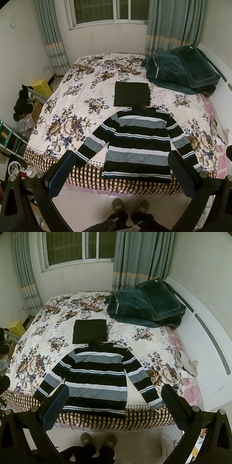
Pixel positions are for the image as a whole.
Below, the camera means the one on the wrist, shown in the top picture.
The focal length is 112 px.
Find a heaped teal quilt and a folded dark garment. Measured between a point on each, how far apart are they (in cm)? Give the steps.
Heaped teal quilt: pixel (180, 68), depth ≈ 97.8 cm
Folded dark garment: pixel (131, 94), depth ≈ 91.2 cm
Difference across the image ≈ 61.8 cm
Depth difference = 97.8 − 91.2 = 6.6 cm
Total distance = √(difference across the image² + depth difference²) = √(61.8² + 6.6²) = 62.2 cm
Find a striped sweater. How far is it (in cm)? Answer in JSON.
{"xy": [136, 140], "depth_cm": 73.2}
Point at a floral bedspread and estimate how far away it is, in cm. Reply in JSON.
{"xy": [83, 89], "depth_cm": 101.0}
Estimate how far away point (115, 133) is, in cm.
76.2
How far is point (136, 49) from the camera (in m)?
1.68
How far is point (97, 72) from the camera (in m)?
1.15
